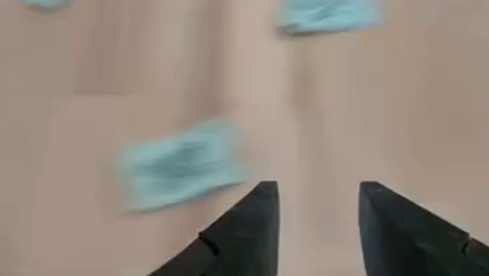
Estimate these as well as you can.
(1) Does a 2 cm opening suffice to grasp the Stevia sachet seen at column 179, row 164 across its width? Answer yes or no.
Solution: No
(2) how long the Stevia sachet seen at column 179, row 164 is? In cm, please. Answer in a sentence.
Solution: The overall length of the Stevia sachet seen at column 179, row 164 works out to 6.0 cm.
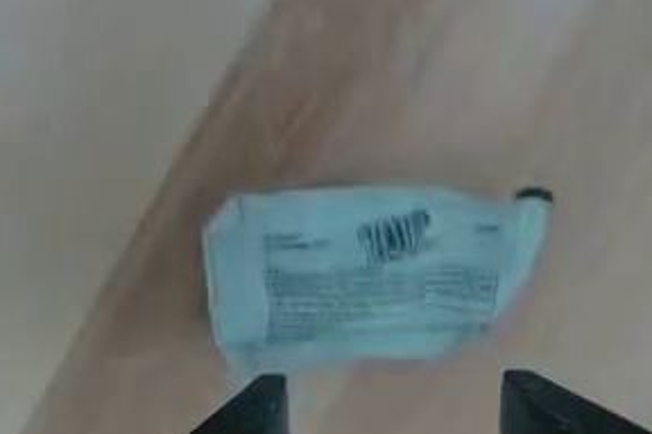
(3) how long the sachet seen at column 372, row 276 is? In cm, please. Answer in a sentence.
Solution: The overall length of the sachet seen at column 372, row 276 works out to 6.0 cm.
